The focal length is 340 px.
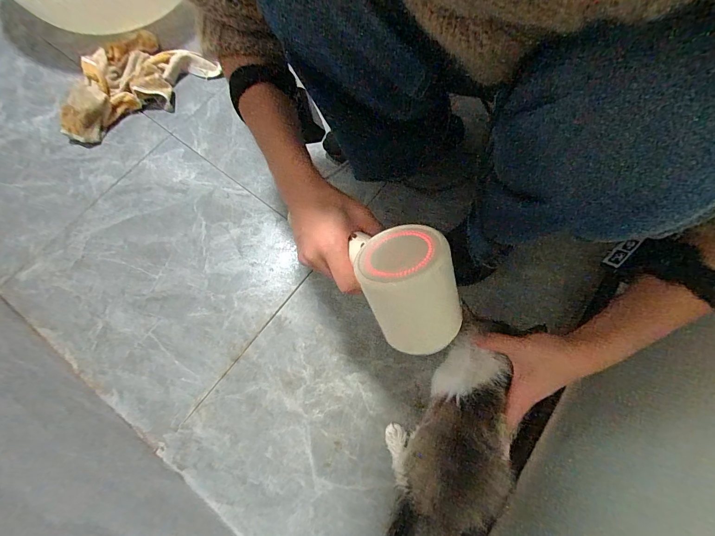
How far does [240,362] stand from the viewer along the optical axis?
529 millimetres

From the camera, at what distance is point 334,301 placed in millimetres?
551

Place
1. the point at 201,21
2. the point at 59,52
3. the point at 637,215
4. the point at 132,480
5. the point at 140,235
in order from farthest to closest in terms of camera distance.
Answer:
the point at 59,52 > the point at 140,235 > the point at 132,480 > the point at 201,21 > the point at 637,215

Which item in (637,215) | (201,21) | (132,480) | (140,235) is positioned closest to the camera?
(637,215)

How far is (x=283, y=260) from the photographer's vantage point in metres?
0.57

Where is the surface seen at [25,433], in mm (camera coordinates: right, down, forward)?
(-362, 180, 371)

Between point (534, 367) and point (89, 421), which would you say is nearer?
point (534, 367)

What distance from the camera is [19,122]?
2.112 feet

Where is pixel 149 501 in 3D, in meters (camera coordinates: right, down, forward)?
(-0.247, 0.277, 0.403)

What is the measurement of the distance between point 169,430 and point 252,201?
0.39 m

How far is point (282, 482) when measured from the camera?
47.7 centimetres

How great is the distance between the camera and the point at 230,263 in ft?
1.88

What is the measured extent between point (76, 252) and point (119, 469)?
0.36 meters

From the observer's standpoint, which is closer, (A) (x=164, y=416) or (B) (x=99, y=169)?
(A) (x=164, y=416)

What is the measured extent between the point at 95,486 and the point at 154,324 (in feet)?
0.75

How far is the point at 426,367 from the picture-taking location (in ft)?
1.70

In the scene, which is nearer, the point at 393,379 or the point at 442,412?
the point at 442,412

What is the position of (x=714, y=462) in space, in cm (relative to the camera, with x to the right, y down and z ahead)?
(29.0, 15.8, 27.6)

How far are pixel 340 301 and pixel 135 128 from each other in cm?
51.2

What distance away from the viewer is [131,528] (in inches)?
14.21

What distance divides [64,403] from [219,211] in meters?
0.35

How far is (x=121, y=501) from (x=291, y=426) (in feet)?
0.68

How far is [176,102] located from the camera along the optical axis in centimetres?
66.7
